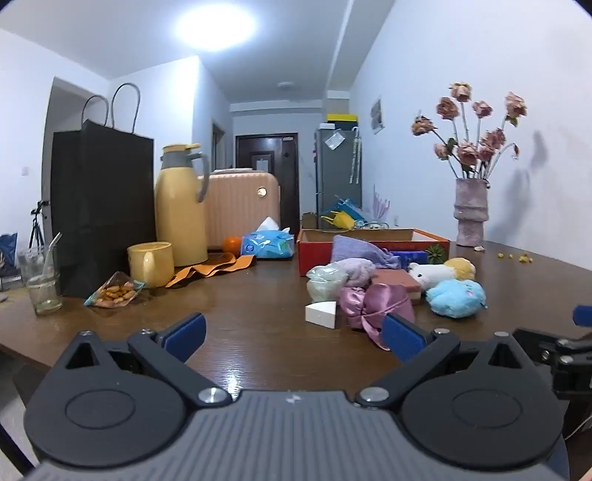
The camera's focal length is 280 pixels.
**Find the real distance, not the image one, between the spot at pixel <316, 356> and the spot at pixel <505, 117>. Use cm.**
~91.0 cm

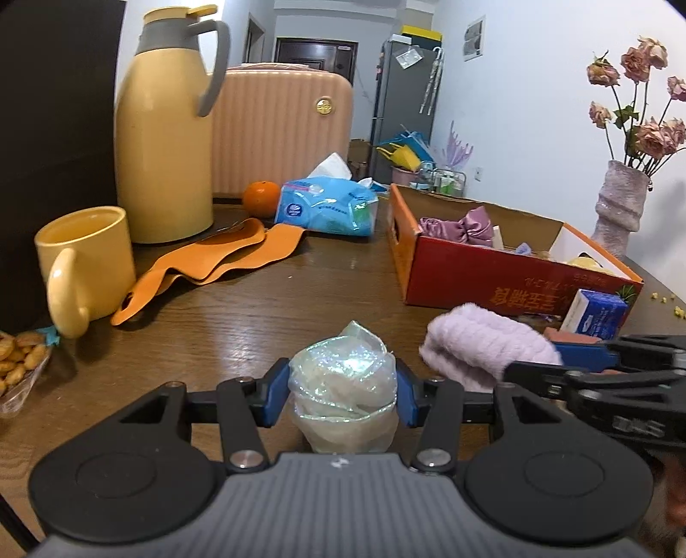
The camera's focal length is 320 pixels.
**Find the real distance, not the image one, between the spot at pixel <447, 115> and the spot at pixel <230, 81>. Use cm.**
~244.8 cm

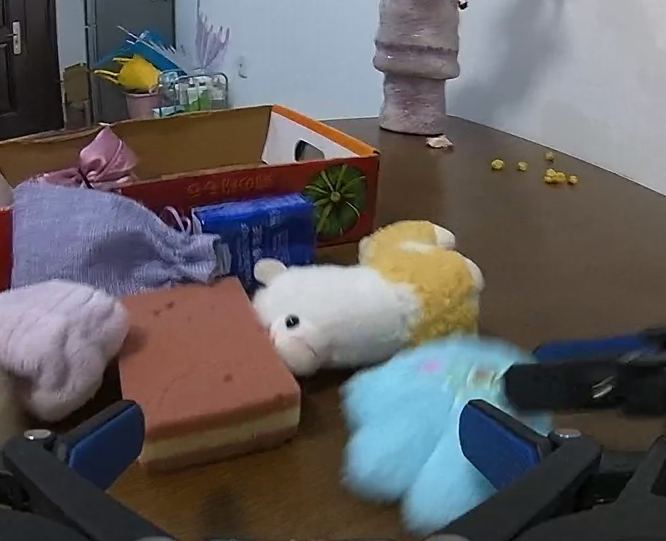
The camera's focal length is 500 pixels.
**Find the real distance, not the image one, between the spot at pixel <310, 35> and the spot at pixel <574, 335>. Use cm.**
~136.0 cm

